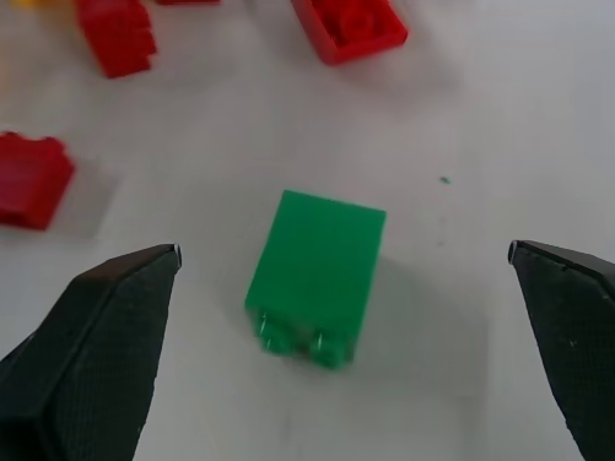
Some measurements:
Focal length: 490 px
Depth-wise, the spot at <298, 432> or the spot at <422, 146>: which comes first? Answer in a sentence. That's the spot at <298, 432>.
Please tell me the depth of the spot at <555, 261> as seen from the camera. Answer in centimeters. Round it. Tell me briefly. About 9 cm from the camera.
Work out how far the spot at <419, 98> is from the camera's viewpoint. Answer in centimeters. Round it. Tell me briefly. 20 cm.
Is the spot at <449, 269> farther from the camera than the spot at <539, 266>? Yes.
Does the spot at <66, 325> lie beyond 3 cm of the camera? Yes.
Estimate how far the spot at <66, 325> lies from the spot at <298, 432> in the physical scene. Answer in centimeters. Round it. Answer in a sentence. That's roughly 9 cm.
